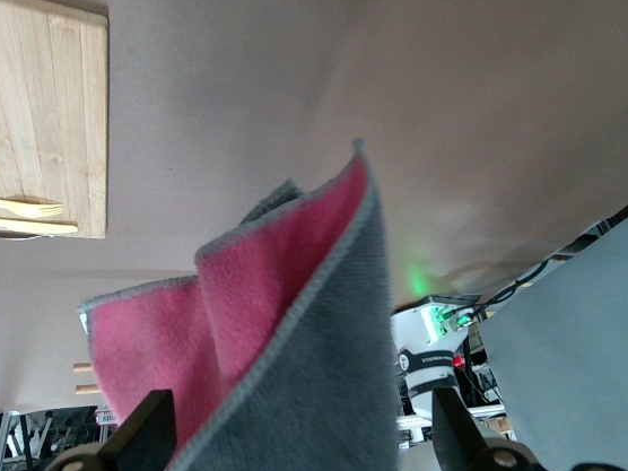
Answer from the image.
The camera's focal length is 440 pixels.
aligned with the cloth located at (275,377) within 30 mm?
yes

